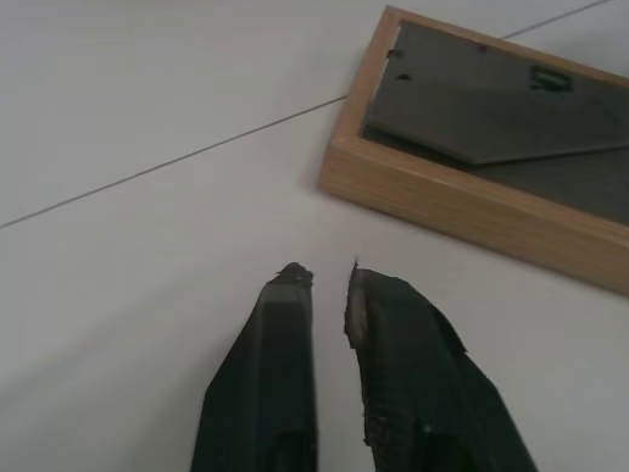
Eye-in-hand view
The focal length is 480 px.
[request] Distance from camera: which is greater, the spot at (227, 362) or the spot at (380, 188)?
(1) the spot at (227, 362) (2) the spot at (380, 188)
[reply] 2
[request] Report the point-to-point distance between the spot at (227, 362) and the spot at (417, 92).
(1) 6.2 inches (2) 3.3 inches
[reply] 1
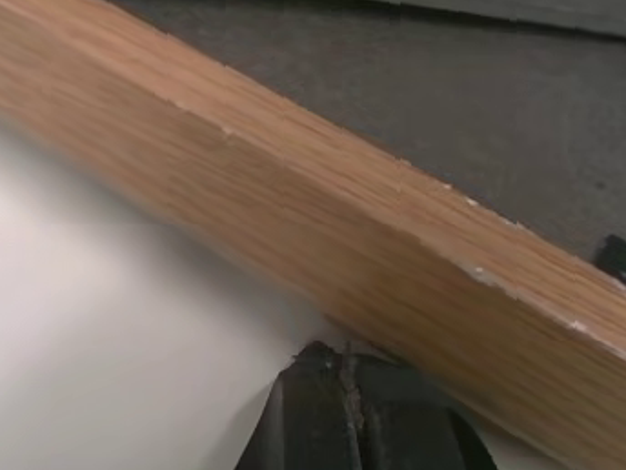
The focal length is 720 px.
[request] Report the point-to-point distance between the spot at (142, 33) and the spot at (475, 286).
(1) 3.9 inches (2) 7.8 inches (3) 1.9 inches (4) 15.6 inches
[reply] 3
